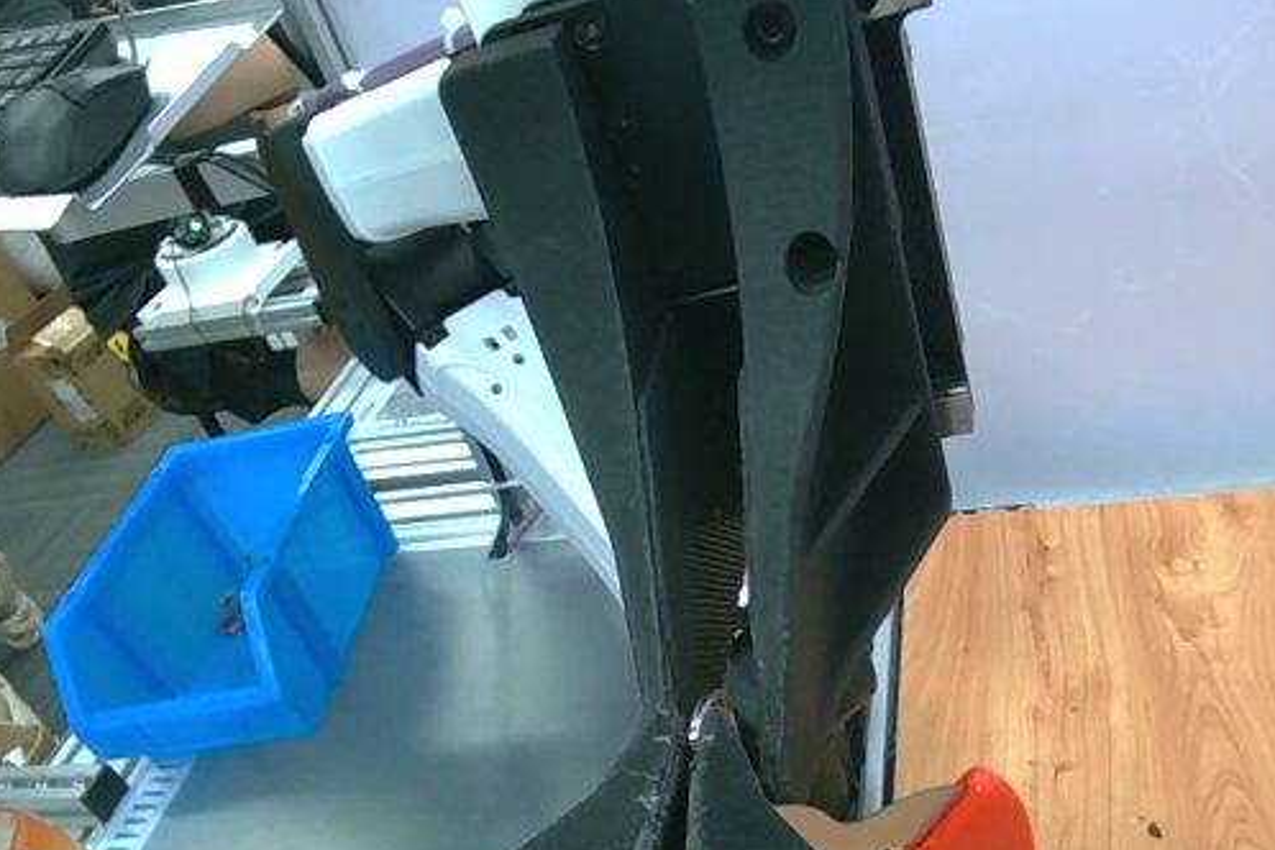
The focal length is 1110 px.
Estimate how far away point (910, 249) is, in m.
0.192
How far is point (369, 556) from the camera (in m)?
0.829
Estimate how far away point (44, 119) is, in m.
0.547
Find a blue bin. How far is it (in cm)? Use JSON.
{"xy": [206, 620], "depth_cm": 82.4}
